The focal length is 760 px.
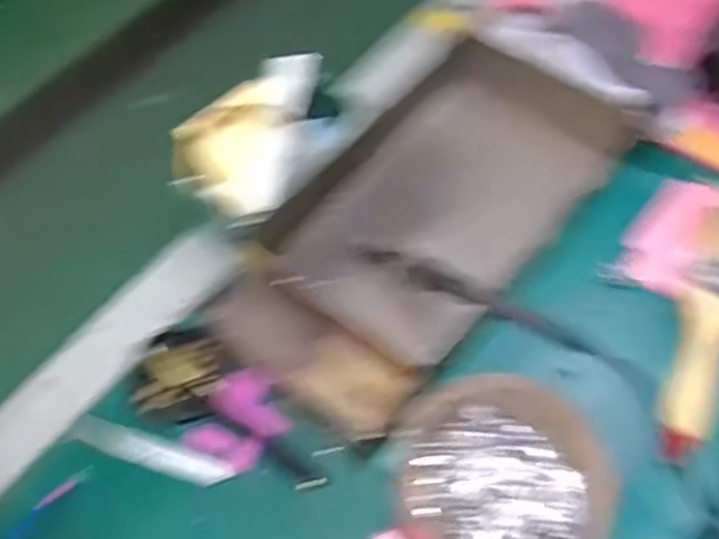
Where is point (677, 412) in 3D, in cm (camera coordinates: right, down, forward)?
(20.5, 9.2, 49.2)

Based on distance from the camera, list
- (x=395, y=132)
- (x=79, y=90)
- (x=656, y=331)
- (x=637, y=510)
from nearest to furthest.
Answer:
(x=637, y=510) → (x=656, y=331) → (x=395, y=132) → (x=79, y=90)

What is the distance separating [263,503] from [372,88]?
0.315 m

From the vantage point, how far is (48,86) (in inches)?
29.28

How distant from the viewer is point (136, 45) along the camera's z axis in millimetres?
771

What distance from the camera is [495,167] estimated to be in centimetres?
58.1

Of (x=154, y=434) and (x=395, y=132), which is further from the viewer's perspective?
(x=395, y=132)

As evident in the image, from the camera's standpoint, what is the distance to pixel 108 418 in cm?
51.3

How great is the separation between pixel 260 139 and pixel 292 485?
246 millimetres

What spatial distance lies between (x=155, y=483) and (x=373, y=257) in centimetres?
21.3

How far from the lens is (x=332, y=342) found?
1.666 ft

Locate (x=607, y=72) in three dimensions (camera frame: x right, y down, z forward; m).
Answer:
(0.198, -0.157, 0.606)

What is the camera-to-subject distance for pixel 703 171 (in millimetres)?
609

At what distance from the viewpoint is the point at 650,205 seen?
1.990 ft

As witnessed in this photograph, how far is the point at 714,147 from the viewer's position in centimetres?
61.3

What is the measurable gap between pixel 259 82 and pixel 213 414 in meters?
0.246

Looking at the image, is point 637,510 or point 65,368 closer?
point 637,510

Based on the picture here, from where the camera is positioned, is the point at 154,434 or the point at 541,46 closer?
the point at 154,434

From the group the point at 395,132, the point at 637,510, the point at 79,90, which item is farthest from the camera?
the point at 79,90

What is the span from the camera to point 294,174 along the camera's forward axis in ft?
1.884

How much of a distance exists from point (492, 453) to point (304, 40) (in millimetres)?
456

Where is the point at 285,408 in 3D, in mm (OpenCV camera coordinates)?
(-50, 94, 512)

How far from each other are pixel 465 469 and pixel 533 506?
47 mm
